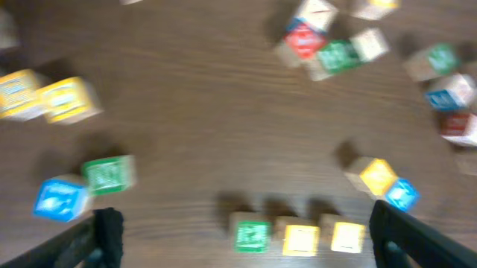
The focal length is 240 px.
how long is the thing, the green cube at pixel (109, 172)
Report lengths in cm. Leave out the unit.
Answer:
4.3
